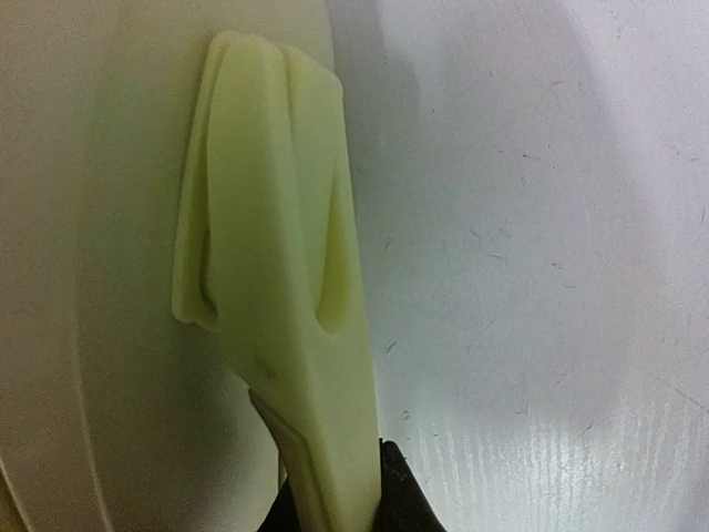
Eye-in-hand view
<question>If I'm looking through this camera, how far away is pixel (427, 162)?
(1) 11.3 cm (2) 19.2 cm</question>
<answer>(1)</answer>
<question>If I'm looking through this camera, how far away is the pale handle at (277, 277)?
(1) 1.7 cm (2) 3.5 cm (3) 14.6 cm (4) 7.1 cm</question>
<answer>(4)</answer>
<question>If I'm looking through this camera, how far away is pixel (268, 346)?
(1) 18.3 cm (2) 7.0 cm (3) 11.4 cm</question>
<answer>(2)</answer>
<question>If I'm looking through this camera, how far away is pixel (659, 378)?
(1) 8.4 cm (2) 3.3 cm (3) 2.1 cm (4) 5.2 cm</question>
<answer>(1)</answer>
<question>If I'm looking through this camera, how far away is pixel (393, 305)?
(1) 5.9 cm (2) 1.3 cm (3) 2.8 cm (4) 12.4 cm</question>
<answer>(4)</answer>
